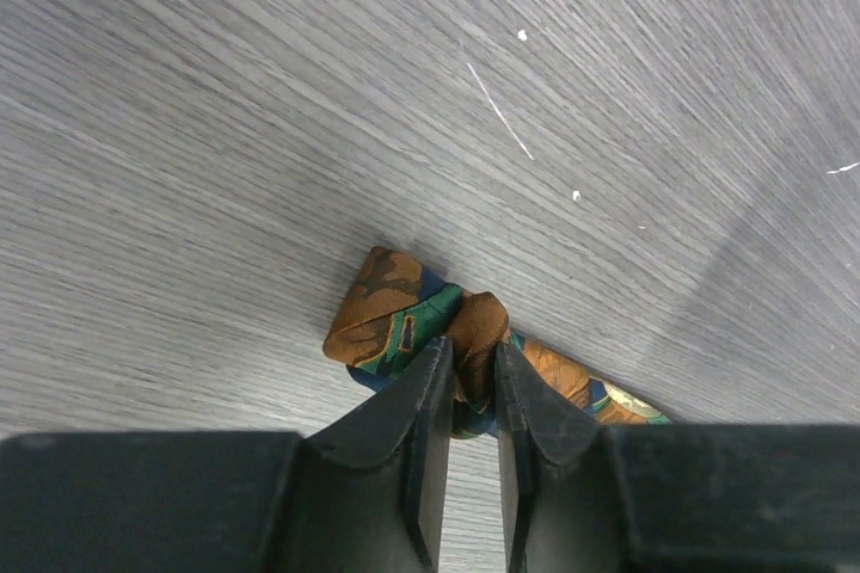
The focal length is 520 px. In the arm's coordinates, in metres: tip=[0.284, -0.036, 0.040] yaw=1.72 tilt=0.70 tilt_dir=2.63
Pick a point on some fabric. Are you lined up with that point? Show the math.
Fabric: at (404, 307)
Going straight down, the gripper lands at: (471, 351)
Gap right in the image ≈ -0.017 m
Gap up in the image ≈ 0.015 m
Image right, in the arm's axes = (cos(yaw), sin(yaw)) = (cos(1.72), sin(1.72)) = (-0.149, 0.989)
Image up, in the arm's axes = (-sin(yaw), cos(yaw)) = (-0.989, -0.149)
Move = gap right · image right + gap up · image up = -0.017 · (-0.149, 0.989) + 0.015 · (-0.989, -0.149) = (-0.012, -0.019) m
Target = tip + move = (0.284, -0.036) + (-0.012, -0.019) = (0.272, -0.055) m
Length of the move = √((-0.012)² + (-0.019)²) = 0.022 m
Lined up (within 0.02 m)? 0.022 ≥ 0.02, so no
